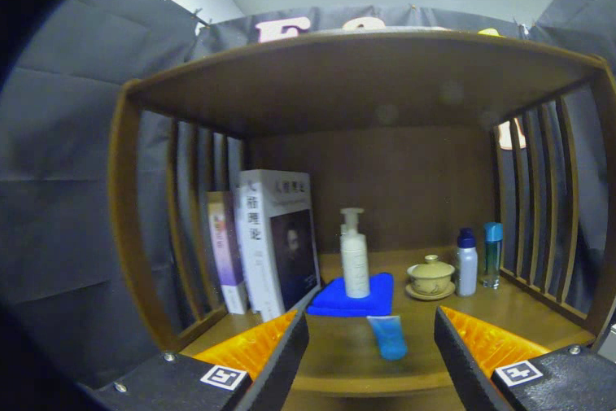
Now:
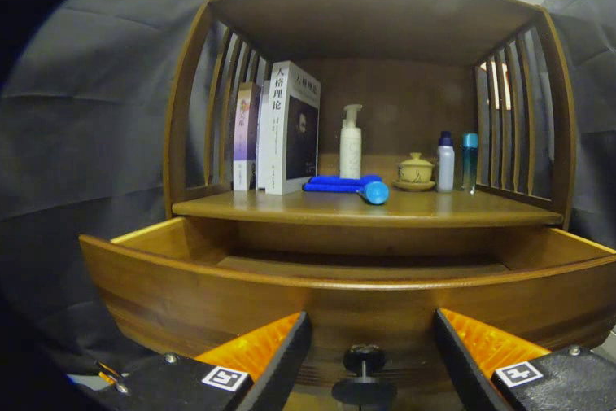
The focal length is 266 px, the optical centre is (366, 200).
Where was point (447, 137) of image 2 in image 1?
[467, 237]
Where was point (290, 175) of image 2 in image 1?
[287, 304]
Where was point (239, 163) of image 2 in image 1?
[229, 289]
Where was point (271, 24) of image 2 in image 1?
[227, 107]
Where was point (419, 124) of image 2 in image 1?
[432, 206]
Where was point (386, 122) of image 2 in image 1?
[392, 209]
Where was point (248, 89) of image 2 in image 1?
[218, 201]
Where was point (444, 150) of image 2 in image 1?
[465, 254]
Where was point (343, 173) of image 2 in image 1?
[350, 289]
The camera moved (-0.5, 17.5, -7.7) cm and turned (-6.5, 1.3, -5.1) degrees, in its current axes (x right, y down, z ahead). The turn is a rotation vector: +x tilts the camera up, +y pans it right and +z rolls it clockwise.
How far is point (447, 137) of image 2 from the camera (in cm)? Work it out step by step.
Match in image 1: (467, 237)
Lens distortion: too large to triangulate
Depth by eye ≈ 49.1 cm
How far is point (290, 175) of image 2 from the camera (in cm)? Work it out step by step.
Match in image 1: (287, 304)
Lens distortion: too large to triangulate
Depth by eye ≈ 44.4 cm
